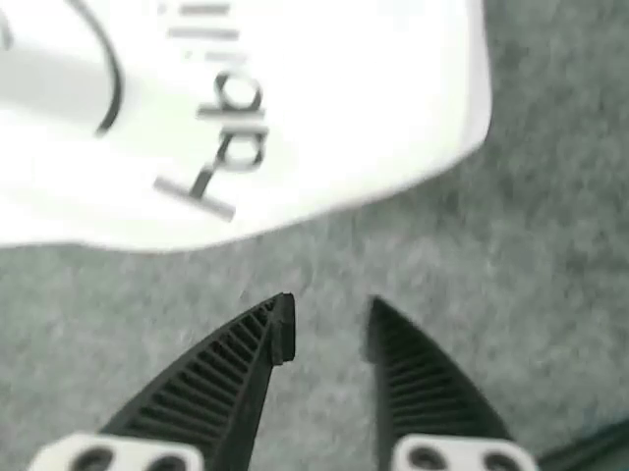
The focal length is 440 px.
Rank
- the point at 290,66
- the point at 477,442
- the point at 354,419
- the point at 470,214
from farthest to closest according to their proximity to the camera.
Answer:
the point at 354,419 → the point at 470,214 → the point at 290,66 → the point at 477,442

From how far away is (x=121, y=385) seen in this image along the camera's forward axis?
19.3 cm

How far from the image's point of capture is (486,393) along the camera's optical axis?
0.615 feet

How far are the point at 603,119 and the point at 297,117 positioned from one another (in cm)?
9.2

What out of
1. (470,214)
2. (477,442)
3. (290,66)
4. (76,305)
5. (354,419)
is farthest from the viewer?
(354,419)

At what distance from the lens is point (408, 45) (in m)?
0.124

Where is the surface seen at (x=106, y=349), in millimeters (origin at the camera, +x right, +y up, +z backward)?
(-90, -47, -184)

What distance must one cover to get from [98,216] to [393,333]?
10.9 cm

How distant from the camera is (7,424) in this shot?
21.0 cm

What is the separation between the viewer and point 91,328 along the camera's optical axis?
0.587 ft

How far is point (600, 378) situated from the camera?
0.179 metres

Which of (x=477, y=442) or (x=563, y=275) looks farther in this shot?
(x=563, y=275)

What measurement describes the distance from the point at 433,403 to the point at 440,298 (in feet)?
0.259

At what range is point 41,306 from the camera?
0.574 feet

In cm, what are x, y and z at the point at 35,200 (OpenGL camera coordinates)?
(-9.9, 1.2, -15.2)

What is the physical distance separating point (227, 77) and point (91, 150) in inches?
2.04

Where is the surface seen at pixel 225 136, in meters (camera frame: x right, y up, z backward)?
(-0.031, 0.031, -0.139)

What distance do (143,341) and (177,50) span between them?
0.115m

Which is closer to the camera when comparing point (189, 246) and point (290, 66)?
point (290, 66)

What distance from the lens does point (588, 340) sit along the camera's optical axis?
17.0 centimetres

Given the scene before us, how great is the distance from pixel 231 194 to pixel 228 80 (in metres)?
0.036

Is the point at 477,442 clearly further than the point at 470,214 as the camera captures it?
No

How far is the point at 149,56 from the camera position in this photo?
12.9 centimetres
